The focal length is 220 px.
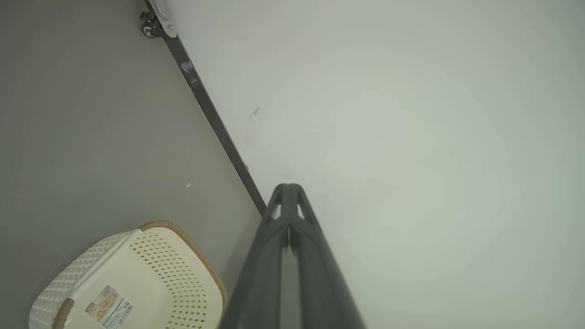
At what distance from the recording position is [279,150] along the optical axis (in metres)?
0.798

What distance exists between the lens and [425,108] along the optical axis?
0.628m

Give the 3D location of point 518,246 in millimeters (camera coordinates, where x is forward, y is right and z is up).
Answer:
(772, 828, -320)

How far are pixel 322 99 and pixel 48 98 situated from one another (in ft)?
1.996

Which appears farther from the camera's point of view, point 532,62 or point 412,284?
point 412,284

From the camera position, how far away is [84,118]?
1.390 feet

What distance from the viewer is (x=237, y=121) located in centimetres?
76.6

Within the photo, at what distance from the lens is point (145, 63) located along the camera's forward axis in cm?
57.9

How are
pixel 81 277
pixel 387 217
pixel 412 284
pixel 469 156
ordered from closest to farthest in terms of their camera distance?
pixel 81 277
pixel 469 156
pixel 387 217
pixel 412 284

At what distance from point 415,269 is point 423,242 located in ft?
0.594

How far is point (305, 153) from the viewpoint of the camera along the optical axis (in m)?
0.785

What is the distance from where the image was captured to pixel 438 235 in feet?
2.775

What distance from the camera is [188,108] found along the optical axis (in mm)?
699

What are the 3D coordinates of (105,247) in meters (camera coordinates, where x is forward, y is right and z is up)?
(0.332, -0.284, -0.135)

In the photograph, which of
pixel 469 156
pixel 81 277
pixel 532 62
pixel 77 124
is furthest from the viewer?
pixel 469 156

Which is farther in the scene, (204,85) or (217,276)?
(204,85)

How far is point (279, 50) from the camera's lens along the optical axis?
62.2 cm

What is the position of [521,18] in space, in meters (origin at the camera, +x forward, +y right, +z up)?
(0.473, 0.527, 0.323)

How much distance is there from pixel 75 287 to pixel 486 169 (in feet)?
3.211

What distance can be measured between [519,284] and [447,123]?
2.707ft

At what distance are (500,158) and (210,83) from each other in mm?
919

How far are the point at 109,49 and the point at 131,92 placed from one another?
3.98 inches

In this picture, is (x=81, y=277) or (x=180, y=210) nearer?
(x=81, y=277)
